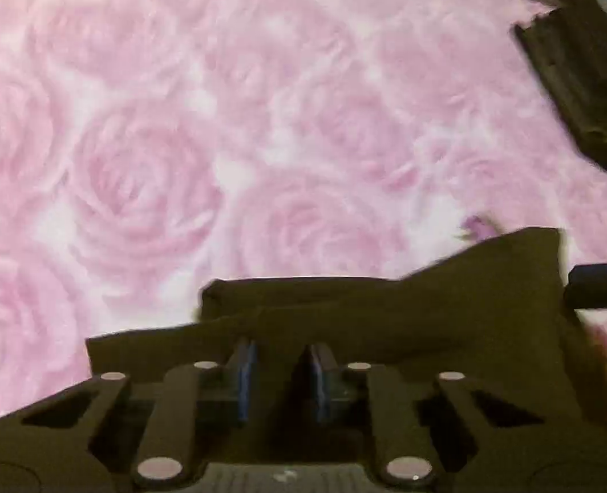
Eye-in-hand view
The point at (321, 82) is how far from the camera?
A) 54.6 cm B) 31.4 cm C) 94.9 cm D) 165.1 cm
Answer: B) 31.4 cm
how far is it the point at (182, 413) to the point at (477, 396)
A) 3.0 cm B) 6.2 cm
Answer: B) 6.2 cm
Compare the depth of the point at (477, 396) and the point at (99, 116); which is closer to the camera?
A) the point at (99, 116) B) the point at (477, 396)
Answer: B) the point at (477, 396)
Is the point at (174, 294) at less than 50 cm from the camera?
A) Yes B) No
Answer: A) Yes
